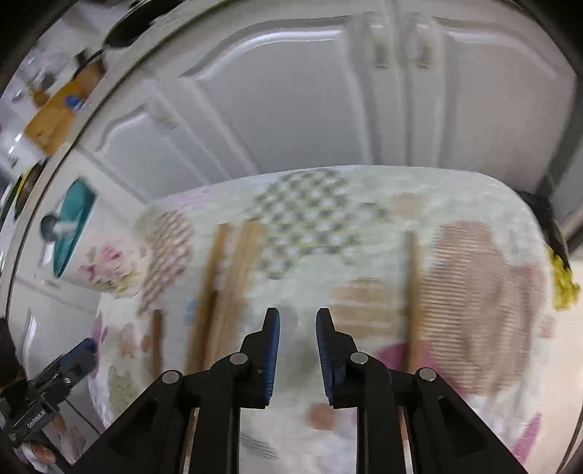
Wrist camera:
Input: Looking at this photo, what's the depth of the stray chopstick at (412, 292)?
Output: Close to 5.5 in.
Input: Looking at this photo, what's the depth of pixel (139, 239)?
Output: Close to 9.8 in.
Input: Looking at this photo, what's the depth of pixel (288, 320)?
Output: Close to 6.5 in.
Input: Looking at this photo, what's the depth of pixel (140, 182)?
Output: Close to 24.8 in.
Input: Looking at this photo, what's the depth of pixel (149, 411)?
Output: Close to 2.0 in.
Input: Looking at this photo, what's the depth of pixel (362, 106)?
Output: Close to 13.1 in.
